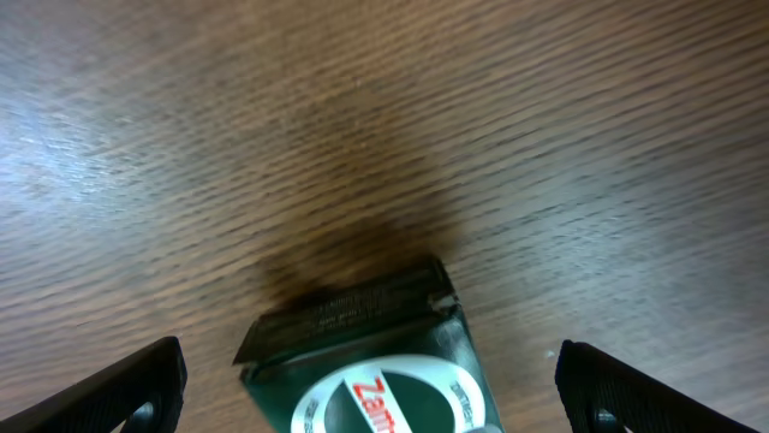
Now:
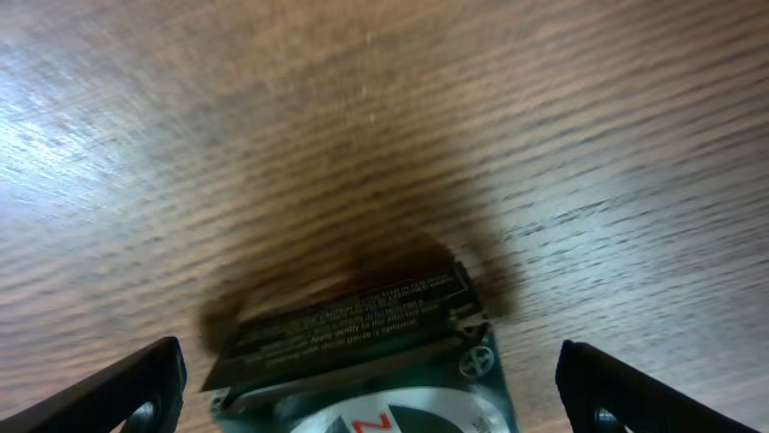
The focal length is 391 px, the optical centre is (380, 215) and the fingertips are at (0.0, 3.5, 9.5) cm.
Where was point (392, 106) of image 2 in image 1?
[379, 135]
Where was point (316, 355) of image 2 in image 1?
[323, 333]
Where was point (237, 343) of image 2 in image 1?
[259, 328]
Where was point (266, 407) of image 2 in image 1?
[283, 375]
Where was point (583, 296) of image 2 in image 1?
[546, 285]
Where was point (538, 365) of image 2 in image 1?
[514, 347]
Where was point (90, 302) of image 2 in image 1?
[139, 299]
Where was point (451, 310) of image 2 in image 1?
[429, 295]
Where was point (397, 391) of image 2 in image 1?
[387, 359]
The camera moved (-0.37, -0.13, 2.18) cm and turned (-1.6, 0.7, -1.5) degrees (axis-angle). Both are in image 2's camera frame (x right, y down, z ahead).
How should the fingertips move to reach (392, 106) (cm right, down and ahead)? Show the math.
Match in image 1: (379, 135)
Lens distortion: small
Corrected for the turn = (379, 135) rotated by (1.6, -0.7, 1.5) degrees = (376, 123)
Shift in y = 123 - 106 = 17 px
Pixels from centre = 123 - 215 = -92 px
Depth = (focal length * move down - pixels from centre * move ahead) / shift = (391 * (-0.13) - (-92) * 2.18) / 17 = (-50.83 - (-200.56)) / 17 = 149.73 / 17 = 8.8 cm
Right of the camera = (x - centre x) * depth / focal length = (392 - 380) * 8.8 / 391 = 0.3 cm
Down from the camera = (y - centre y) * depth / focal length = (106 - 215) * 8.8 / 391 = -2.5 cm
Offset = (right, down, depth) - fingertips = (0.3, -2.5, 8.8) - (0.0, 3.5, 9.5) = (0.3, -6.0, -0.7) cm
Between the fingers? no
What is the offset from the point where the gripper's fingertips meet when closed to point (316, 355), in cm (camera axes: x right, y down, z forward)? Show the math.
Match in image 1: (323, 333)
Lens distortion: small
Corrected for the turn = (323, 333) rotated by (1.6, -0.7, 1.5) degrees = (316, 320)
Shift in y = 320 - 355 = -35 px
Pixels from centre = 320 - 215 = 105 px
Depth = (focal length * move down - pixels from centre * move ahead) / shift = (391 * (-0.13) - 105 * 2.18) / (-35) = (-50.83 - 228.9) / (-35) = -279.73 / (-35) = 8.0 cm
Right of the camera = (x - centre x) * depth / focal length = (316 - 380) * 8.0 / 391 = -1.3 cm
Down from the camera = (y - centre y) * depth / focal length = (355 - 215) * 8.0 / 391 = 2.9 cm
Offset = (right, down, depth) - fingertips = (-1.3, 2.9, 8.0) - (0.0, 3.5, 9.5) = (-1.3, -0.6, -1.5) cm
Between the fingers? maybe
